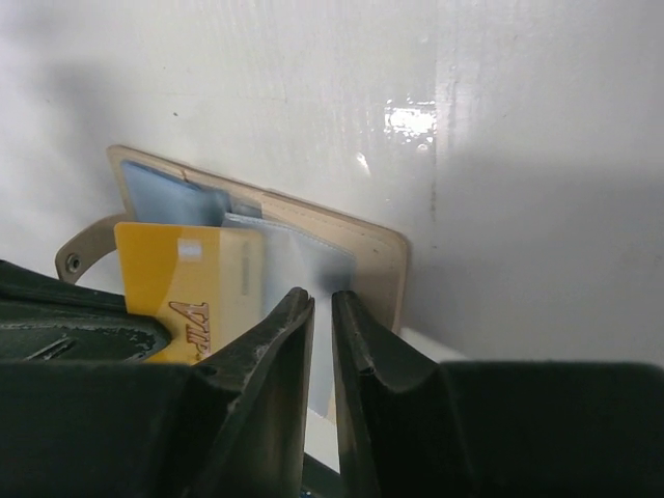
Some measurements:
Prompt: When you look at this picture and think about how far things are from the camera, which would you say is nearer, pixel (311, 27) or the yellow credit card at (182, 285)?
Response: pixel (311, 27)

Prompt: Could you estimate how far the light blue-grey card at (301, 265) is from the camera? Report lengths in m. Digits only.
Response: 0.159

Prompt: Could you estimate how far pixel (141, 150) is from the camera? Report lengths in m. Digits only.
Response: 0.189

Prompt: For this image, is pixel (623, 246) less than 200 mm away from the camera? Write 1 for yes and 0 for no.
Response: 1

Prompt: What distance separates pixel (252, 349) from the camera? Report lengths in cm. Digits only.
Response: 8.6

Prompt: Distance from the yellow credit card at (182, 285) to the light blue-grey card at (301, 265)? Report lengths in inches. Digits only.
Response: 2.0

